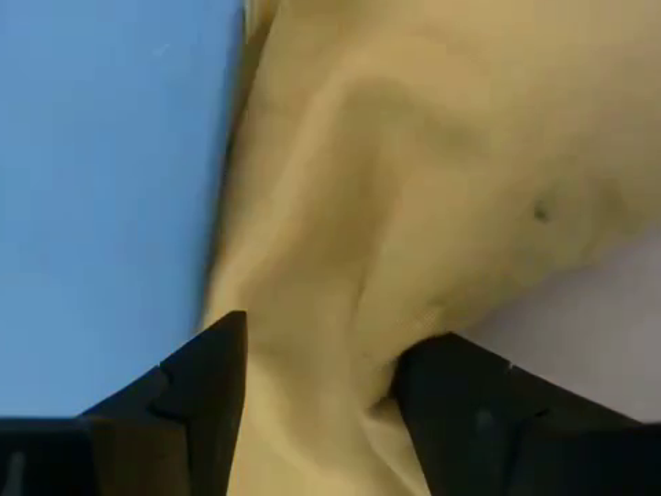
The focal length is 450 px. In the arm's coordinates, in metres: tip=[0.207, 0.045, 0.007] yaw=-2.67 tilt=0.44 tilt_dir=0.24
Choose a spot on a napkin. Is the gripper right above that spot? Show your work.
Napkin: at (311, 317)
Spot straight below the gripper: (337, 299)
Gap right in the picture ≈ -0.006 m
Gap up in the picture ≈ -0.006 m
Picture right, in the arm's axes = (cos(yaw), sin(yaw)) = (cos(-2.67), sin(-2.67)) = (-0.891, -0.454)
Picture up, in the arm's axes = (-sin(yaw), cos(yaw)) = (0.454, -0.891)
Move = gap right · picture right + gap up · picture up = -0.006 · (-0.891, -0.454) + (-0.006) · (0.454, -0.891) = (0.003, 0.008) m
New position = tip + move = (0.207, 0.045) + (0.003, 0.008) = (0.210, 0.053) m
Length of the move = √(0.003² + 0.008²) = 0.009 m
Lined up (within 0.02 m)? 0.009 < 0.02, so yes
